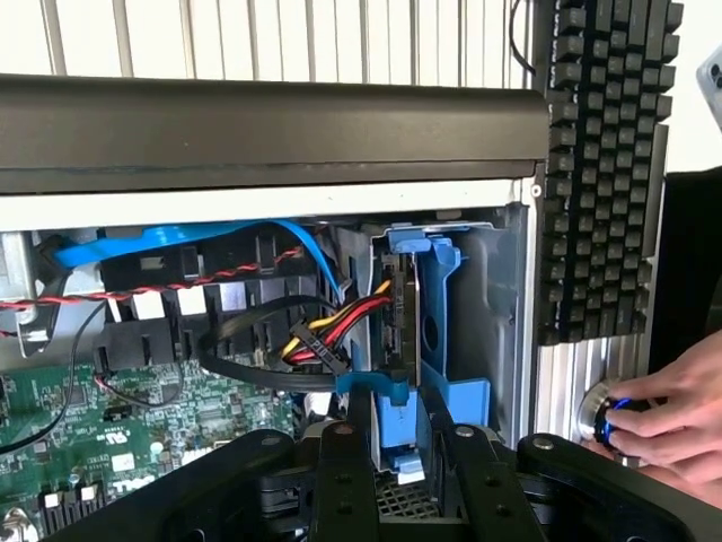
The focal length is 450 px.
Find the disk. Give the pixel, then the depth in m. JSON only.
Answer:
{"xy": [404, 328], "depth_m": 0.202}

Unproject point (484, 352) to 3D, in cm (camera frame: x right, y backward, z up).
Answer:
(6.8, -24.3, -4.2)

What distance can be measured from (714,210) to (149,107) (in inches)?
21.37

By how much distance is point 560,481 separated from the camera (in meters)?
0.095

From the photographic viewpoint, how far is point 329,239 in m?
0.268

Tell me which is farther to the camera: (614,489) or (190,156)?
(190,156)

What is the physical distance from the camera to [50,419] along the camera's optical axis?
0.293 m

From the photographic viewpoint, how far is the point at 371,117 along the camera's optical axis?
165 millimetres

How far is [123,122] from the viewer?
0.142 m

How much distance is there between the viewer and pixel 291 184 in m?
0.162

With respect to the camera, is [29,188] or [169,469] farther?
[169,469]

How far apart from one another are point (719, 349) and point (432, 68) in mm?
333

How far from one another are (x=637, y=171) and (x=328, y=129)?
1.062 feet

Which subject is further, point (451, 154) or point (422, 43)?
point (422, 43)

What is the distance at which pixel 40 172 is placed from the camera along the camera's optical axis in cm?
13.8

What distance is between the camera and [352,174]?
6.52 inches

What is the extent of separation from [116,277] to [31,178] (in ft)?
0.267

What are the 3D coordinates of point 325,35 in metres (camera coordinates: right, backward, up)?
(-0.025, -0.318, 0.173)
